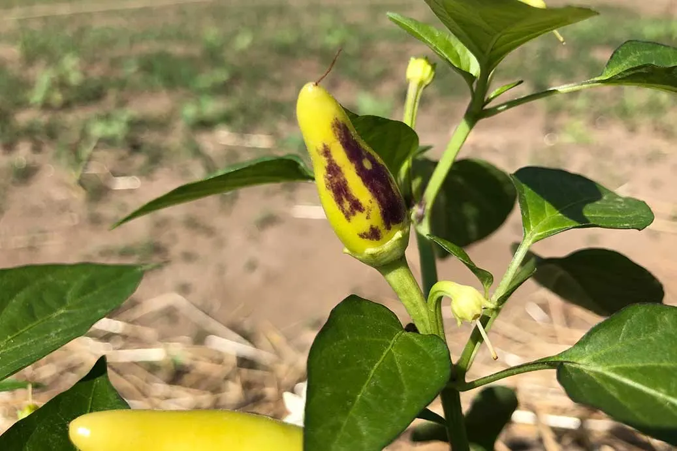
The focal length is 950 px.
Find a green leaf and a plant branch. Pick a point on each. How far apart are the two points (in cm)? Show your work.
Green leaf: at (231, 182), depth ≈ 27.5 cm
Plant branch: at (494, 312), depth ≈ 25.9 cm
Gap across the image ≈ 8.2 cm
Depth gap = 27.5 − 25.9 = 1.6 cm
Distance = √(gap across the image² + depth gap²) = √(8.2² + 1.6²) = 8.4 cm
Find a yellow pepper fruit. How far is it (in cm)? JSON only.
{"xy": [352, 181], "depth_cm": 24.2}
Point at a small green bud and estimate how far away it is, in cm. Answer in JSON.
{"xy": [461, 300], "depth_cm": 24.1}
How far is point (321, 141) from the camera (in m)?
0.241
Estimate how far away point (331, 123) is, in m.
0.239
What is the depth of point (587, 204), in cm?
28.1
